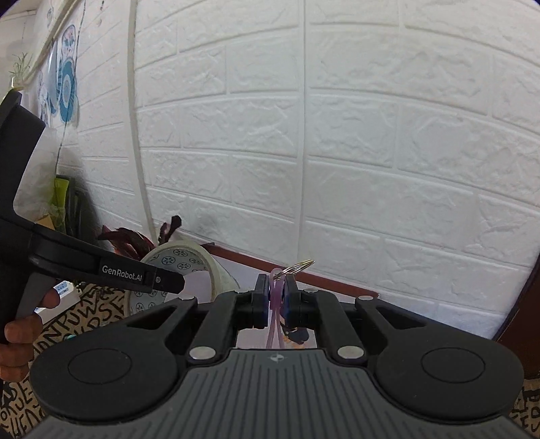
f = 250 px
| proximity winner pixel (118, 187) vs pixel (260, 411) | pixel (260, 411) |
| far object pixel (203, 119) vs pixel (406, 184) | pixel (203, 119) |
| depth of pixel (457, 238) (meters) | 0.228 |
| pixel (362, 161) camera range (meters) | 0.250 |
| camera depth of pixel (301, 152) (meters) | 0.278 |
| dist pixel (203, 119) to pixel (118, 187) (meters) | 0.332 |
